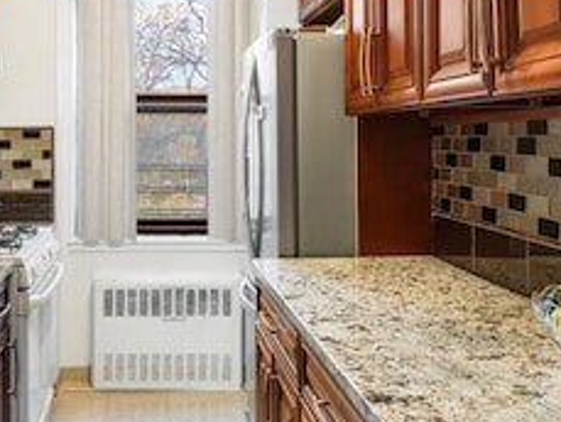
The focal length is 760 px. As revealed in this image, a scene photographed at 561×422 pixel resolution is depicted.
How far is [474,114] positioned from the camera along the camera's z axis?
225cm

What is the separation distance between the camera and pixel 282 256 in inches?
101

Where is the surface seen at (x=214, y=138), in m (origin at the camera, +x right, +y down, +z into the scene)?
(-0.36, -0.39, 3.96)

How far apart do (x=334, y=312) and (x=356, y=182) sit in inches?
33.8

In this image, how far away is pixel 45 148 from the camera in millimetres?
3601

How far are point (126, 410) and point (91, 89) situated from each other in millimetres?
1617

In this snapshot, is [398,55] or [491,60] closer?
[491,60]

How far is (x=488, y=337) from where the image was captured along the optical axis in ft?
5.28

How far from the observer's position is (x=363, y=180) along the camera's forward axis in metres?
2.61

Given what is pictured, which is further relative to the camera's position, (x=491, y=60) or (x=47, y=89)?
(x=47, y=89)

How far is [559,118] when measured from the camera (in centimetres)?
185

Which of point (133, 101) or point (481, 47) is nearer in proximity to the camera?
point (481, 47)

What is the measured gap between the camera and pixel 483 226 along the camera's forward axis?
2249mm

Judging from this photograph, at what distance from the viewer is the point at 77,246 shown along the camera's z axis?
388 centimetres

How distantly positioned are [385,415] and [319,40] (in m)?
1.64

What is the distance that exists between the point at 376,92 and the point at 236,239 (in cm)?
198

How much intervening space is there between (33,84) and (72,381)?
1.53 meters

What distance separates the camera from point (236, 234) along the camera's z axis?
4.02 meters

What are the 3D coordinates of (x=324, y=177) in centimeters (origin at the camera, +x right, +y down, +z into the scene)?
(14, -12, 256)

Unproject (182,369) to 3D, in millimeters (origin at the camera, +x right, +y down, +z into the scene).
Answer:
(-511, 786, 3871)

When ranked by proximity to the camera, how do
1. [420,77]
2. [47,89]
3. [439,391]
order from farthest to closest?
[47,89] > [420,77] > [439,391]

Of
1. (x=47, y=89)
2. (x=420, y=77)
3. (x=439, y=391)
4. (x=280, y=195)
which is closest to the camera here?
(x=439, y=391)

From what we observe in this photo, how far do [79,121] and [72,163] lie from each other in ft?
0.74
